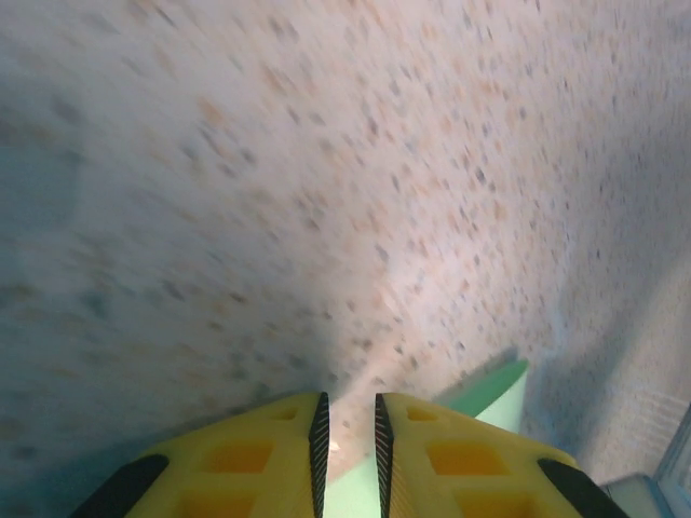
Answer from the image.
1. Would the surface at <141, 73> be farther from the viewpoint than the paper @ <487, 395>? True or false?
false
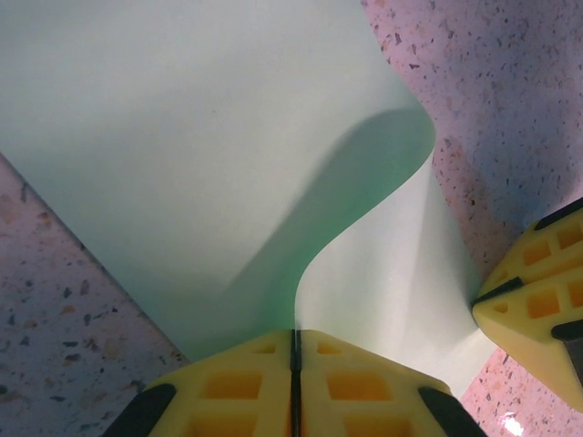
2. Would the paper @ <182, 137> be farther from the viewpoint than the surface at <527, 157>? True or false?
false
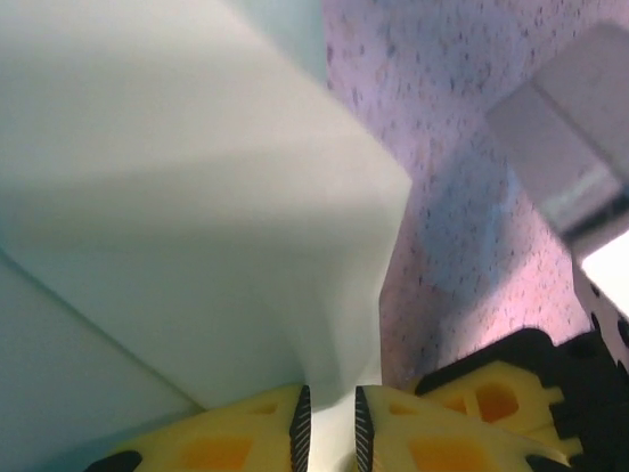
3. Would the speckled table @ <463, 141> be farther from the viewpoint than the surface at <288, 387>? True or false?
true
